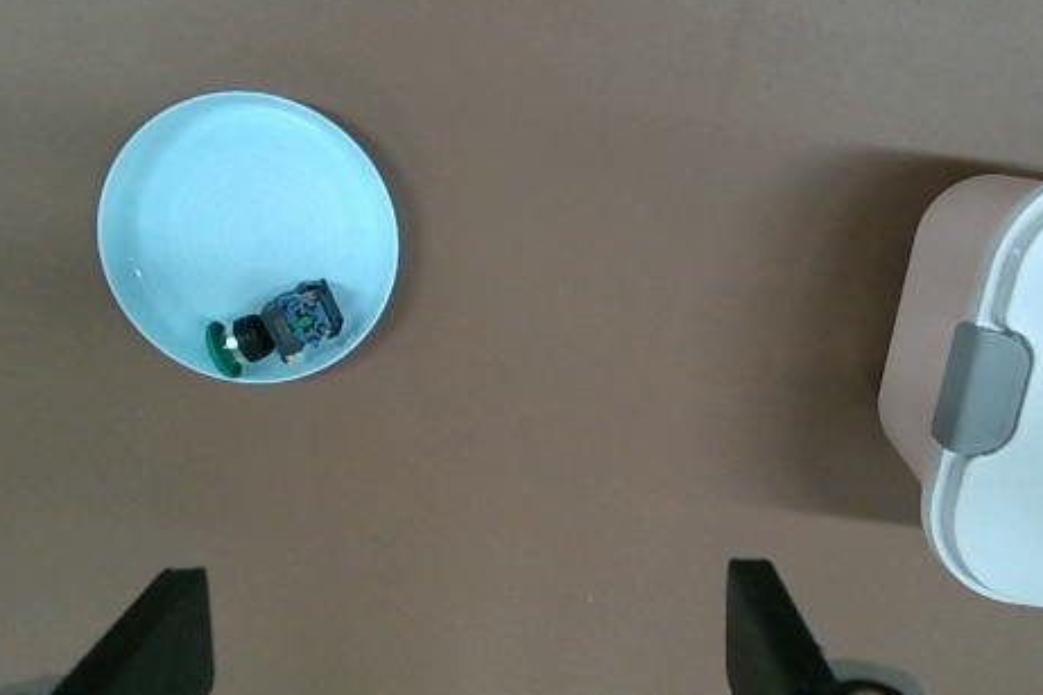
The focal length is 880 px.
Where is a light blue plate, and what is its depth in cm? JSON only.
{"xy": [238, 195], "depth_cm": 54.7}
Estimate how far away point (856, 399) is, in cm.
59.2
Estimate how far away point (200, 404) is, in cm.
58.1
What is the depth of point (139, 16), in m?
0.523
